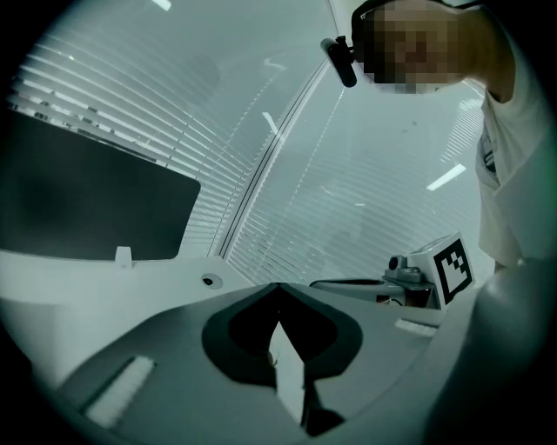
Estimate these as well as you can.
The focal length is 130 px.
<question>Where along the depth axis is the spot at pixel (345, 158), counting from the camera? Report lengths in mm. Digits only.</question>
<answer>412</answer>
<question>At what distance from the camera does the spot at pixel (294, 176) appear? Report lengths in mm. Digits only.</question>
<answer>488</answer>
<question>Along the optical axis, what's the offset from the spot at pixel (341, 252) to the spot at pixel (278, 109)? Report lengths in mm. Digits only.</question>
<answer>64</answer>
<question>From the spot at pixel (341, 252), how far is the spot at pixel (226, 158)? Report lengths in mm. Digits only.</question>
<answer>479</answer>
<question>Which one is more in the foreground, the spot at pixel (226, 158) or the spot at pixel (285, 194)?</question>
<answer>spot at pixel (226, 158)</answer>
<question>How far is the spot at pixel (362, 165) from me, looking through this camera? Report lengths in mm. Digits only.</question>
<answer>384</answer>
